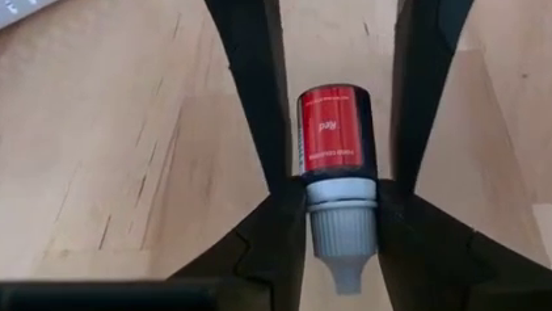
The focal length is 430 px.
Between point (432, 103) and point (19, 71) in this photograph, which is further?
point (19, 71)

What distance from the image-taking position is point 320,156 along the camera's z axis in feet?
0.33

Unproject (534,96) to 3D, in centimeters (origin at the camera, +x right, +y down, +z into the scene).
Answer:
(11.0, -2.5, 17.2)

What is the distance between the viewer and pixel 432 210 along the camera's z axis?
0.274ft

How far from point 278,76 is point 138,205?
97 mm

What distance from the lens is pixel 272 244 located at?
0.235ft

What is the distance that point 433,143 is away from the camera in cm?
16.8

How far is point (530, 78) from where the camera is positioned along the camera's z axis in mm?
177

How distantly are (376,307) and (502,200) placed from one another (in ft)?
0.20

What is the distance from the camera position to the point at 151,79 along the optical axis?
21.0 centimetres

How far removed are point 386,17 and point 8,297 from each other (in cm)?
20.6

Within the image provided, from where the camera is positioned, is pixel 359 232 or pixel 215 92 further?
pixel 215 92

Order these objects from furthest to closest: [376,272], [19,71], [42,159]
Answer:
[19,71] → [42,159] → [376,272]

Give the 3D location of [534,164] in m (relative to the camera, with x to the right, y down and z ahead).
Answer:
(0.099, 0.004, 0.156)

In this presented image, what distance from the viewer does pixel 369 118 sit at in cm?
10.5

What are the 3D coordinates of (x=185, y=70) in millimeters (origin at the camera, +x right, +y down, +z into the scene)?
(-44, -42, 210)

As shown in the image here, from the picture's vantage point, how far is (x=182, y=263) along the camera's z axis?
0.16 m

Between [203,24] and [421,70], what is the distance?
0.16m

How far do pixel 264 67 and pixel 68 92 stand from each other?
15.0 cm

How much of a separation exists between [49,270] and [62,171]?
44 mm

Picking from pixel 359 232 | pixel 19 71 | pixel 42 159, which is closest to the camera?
pixel 359 232

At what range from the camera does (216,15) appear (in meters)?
0.10

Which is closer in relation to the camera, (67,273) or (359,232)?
(359,232)
